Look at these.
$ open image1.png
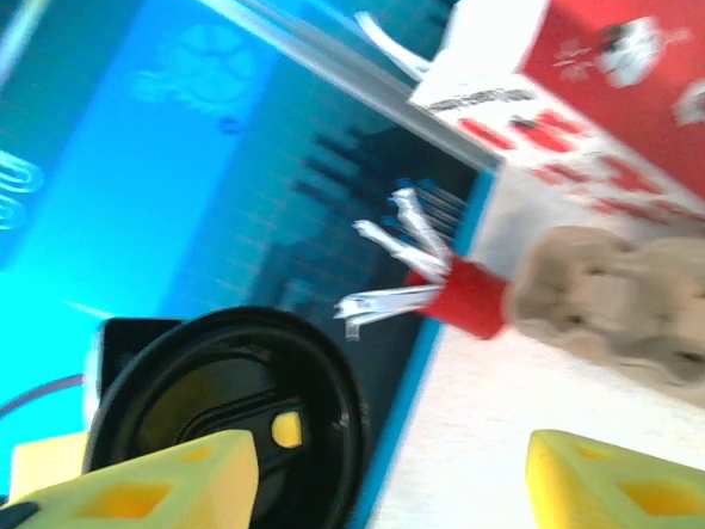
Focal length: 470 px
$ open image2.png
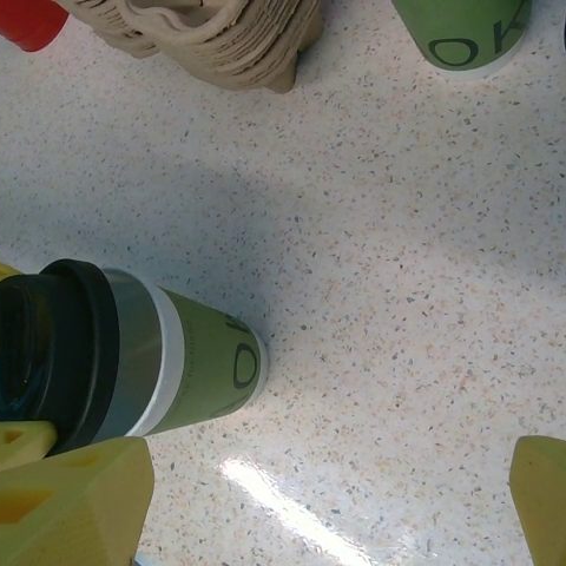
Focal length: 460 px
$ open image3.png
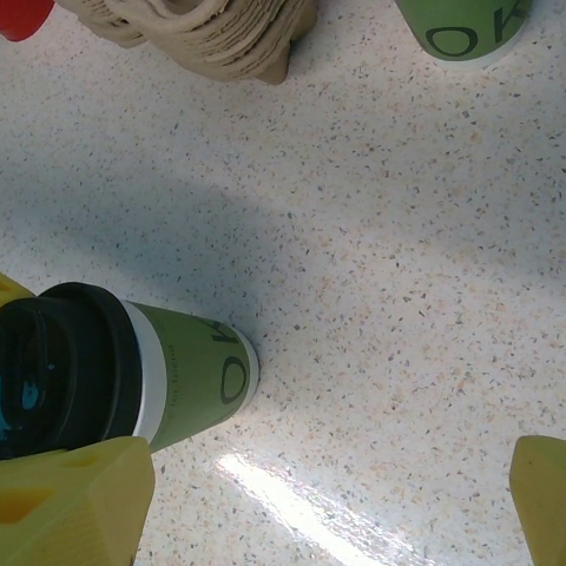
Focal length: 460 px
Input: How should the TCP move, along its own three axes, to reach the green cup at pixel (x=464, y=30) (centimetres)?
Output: Right by 6.9 centimeters / up by 8.7 centimeters / forward by 19.8 centimeters
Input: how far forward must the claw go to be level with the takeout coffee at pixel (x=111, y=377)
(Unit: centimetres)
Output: 8.0 centimeters
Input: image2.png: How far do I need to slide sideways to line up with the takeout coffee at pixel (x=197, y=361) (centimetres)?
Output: Left by 6.2 centimeters
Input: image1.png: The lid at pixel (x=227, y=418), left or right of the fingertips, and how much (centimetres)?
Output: Left by 5.2 centimeters
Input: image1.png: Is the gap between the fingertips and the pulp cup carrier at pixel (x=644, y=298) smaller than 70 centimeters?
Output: Yes
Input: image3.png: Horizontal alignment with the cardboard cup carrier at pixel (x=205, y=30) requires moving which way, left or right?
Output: Left
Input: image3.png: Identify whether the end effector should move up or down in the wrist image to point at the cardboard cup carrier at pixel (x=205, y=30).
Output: Up
